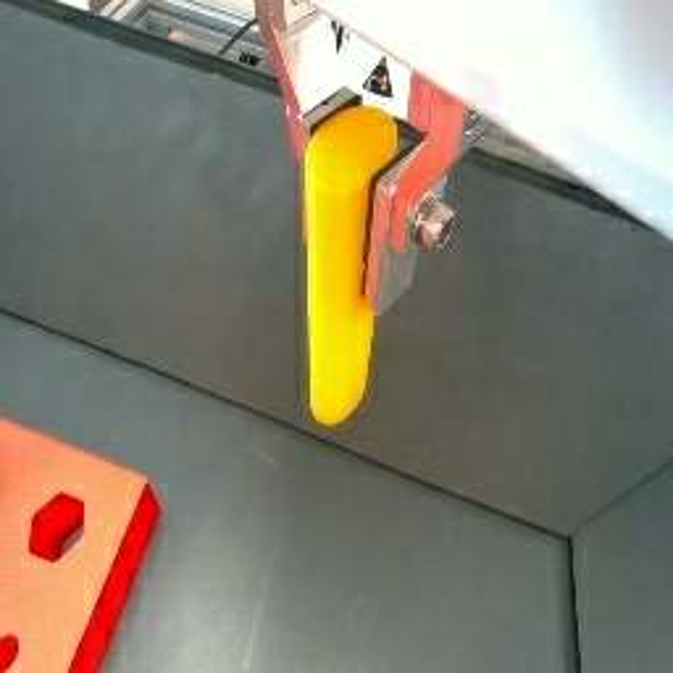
Operator: So how far away from us is the point at (98, 521) in this picture?
Robot: Estimated at 28.1 centimeters.
Operator: From the camera's point of view, is the point at (440, 548) more than 50 centimeters away? (yes/no)
Robot: No
Operator: What's the camera's distance to the point at (143, 80)?
Robot: Roughly 35.4 centimeters.
